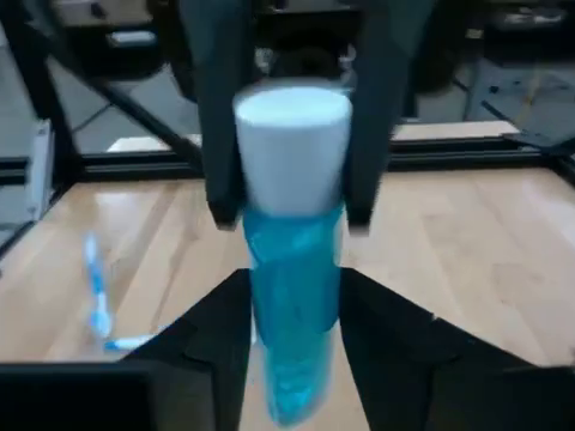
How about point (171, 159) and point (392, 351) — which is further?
point (171, 159)

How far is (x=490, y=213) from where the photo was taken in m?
0.41

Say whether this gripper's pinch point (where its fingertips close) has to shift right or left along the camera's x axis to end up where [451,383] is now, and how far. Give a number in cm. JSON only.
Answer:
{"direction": "right", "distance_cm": 2.2}

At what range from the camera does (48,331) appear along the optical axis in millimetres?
306

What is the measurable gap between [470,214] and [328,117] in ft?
1.27

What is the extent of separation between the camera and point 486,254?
369mm

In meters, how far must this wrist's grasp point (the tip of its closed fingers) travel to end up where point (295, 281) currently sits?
0.02

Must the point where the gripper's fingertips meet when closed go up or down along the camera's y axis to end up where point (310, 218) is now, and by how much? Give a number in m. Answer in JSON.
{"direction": "up", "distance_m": 0.019}

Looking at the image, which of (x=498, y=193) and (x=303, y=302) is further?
(x=498, y=193)

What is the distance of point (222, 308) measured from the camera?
7.7cm

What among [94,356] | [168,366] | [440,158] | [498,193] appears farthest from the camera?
[440,158]

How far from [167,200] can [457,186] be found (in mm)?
336

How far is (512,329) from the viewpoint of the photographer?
11.96 inches

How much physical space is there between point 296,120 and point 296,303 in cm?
4.3

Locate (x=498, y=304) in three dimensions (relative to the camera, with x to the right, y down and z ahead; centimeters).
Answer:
(16.9, 7.2, 32.3)

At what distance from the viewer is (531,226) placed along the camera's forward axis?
15.62 inches

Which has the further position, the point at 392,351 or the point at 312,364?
the point at 312,364

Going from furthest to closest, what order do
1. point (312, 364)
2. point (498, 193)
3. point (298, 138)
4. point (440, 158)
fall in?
point (440, 158) → point (498, 193) → point (312, 364) → point (298, 138)

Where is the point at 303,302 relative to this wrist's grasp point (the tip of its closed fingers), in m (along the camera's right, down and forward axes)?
(0.002, 0.001, -0.019)

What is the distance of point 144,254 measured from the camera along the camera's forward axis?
1.243 ft

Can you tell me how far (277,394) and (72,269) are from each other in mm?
332

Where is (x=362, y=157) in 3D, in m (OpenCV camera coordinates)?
(0.015, -0.012, 0.082)

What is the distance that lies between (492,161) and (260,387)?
0.39 metres

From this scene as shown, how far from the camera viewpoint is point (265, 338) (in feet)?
0.33

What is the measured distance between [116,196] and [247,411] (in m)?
0.32

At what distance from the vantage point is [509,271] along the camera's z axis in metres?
0.35

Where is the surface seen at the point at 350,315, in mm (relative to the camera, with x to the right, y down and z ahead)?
(15, 24, 94)
